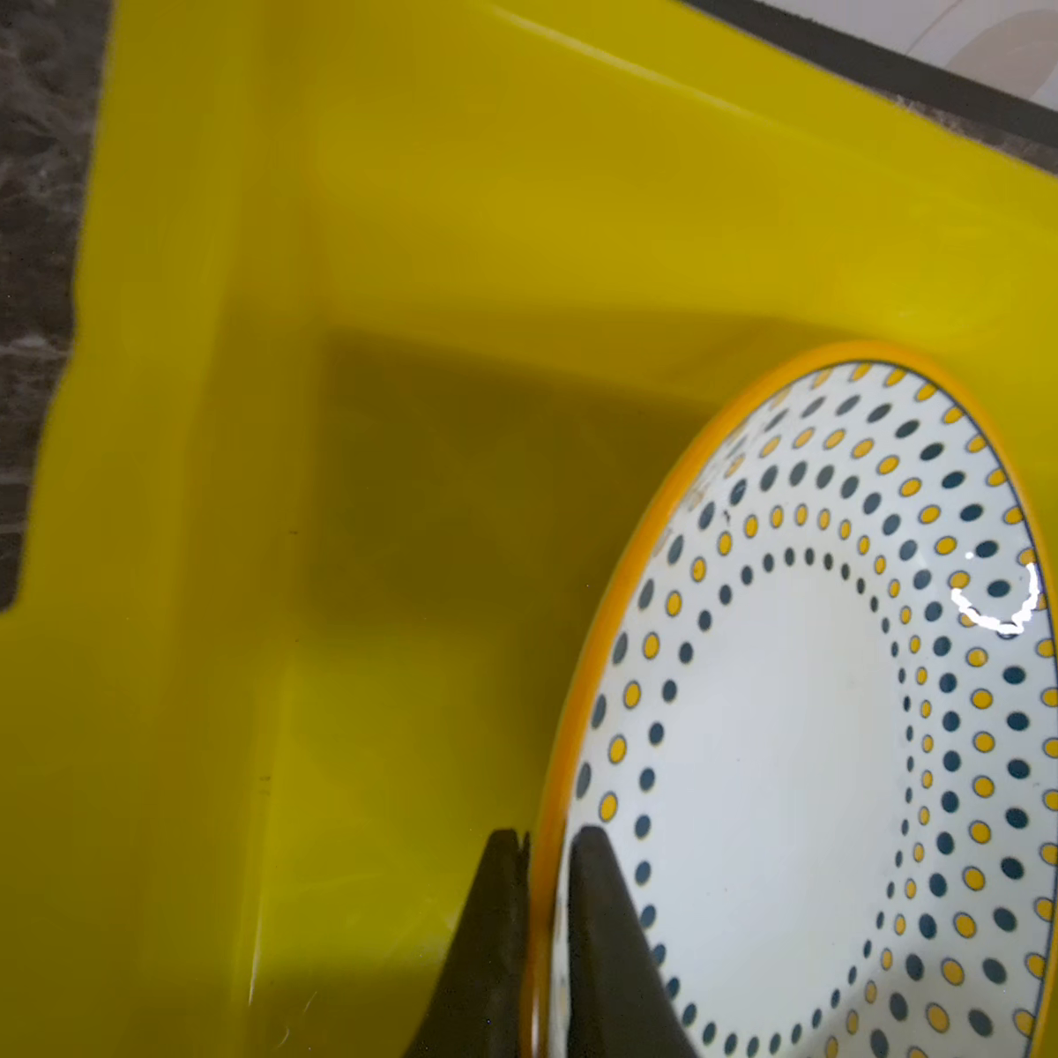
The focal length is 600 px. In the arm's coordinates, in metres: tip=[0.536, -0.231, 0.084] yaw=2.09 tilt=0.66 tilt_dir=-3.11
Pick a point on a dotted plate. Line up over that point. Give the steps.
Dotted plate: pixel (820, 769)
Where the gripper would land: (458, 768)
Error right in the picture ≈ 0.098 m
Error up in the picture ≈ -0.004 m
Picture right, in the arm's axes = (cos(yaw), sin(yaw)) = (cos(2.09), sin(2.09)) = (-0.496, 0.868)
Picture up, in the arm's axes = (-sin(yaw), cos(yaw)) = (-0.868, -0.496)
Move = error right × picture right + error up × picture up = 0.098 × (-0.496, 0.868) + (-0.004) × (-0.868, -0.496) = (-0.045, 0.087) m
Goal = tip + move = (0.536, -0.231) + (-0.045, 0.087) = (0.491, -0.144) m
Length of the move = √((-0.045)² + 0.087²) = 0.098 m
Lined up already (within 0.02 m)? 0.098 ≥ 0.02, so no
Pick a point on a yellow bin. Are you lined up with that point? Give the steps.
Yellow bin: pixel (461, 236)
Where the gripper would land: (458, 768)
Error right in the picture ≈ -0.012 m
Error up in the picture ≈ 0.101 m
Picture right, in the arm's axes = (cos(yaw), sin(yaw)) = (cos(2.09), sin(2.09)) = (-0.496, 0.868)
Picture up, in the arm's axes = (-sin(yaw), cos(yaw)) = (-0.868, -0.496)
Move = error right × picture right + error up × picture up = -0.012 × (-0.496, 0.868) + 0.101 × (-0.868, -0.496) = (-0.082, -0.061) m
Goal = tip + move = (0.536, -0.231) + (-0.082, -0.061) = (0.454, -0.292) m
Length of the move = √((-0.082)² + (-0.061)²) = 0.102 m
Lined up (within 0.02 m)? 0.102 ≥ 0.02, so no
